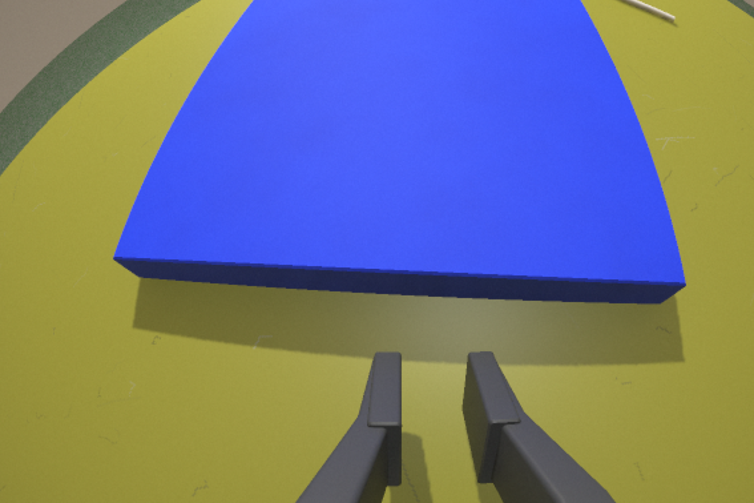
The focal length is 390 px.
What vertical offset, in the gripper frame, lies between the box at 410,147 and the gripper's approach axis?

up by 65 millimeters

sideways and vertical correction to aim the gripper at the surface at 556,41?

right by 69 millimeters, up by 123 millimeters

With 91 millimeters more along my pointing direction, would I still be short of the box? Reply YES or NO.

NO

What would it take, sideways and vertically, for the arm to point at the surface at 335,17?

left by 44 millimeters, up by 139 millimeters

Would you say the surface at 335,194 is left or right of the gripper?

left

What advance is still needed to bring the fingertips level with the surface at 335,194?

36 millimeters

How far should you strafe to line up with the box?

left by 6 millimeters

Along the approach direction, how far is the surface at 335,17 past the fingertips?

119 millimeters

